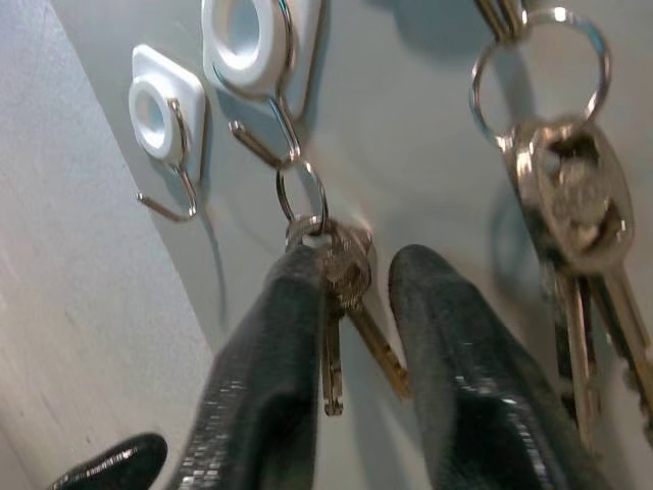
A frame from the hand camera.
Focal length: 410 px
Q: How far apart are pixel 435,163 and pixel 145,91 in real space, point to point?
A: 11.3 cm
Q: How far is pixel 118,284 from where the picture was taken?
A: 24.4 cm
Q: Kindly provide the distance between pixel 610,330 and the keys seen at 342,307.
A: 6.2 cm
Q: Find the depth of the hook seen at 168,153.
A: 14.9 cm
